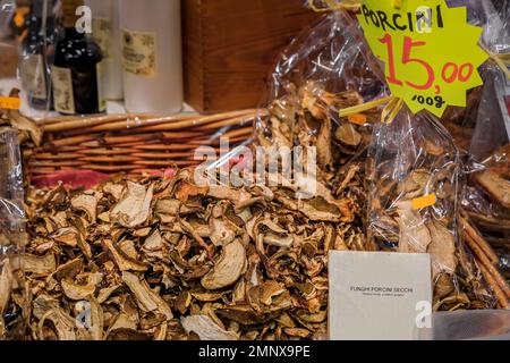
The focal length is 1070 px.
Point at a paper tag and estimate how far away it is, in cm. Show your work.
Position in the image: (379, 295)
Endpoints: (329, 298), (431, 292)
Apparent size = √((431 − 329)² + (298 − 292)²) = 102 px
Physical size ≈ 10.0 cm
Distance from the camera = focal length × physical size / apparent size = 1070 × 10.0 / 102 = 104.9 cm
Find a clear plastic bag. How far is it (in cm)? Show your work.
Position in the image: (422, 205)
Endpoints: (394, 119), (458, 307)
Apparent size = √((458 − 394)² + (307 − 119)²) = 199 px
Physical size ≈ 20.5 cm
Distance from the camera = focal length × physical size / apparent size = 1070 × 20.5 / 199 = 110.2 cm
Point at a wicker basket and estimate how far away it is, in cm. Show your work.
Position in the image: (133, 142)
Endpoints: (26, 155), (251, 128)
Apparent size = √((251 − 26)² + (155 − 128)²) = 227 px
Physical size ≈ 27.7 cm
Distance from the camera = focal length × physical size / apparent size = 1070 × 27.7 / 227 = 130.6 cm
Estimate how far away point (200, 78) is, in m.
1.347
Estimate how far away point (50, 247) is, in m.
1.080
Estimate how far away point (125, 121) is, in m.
1.308
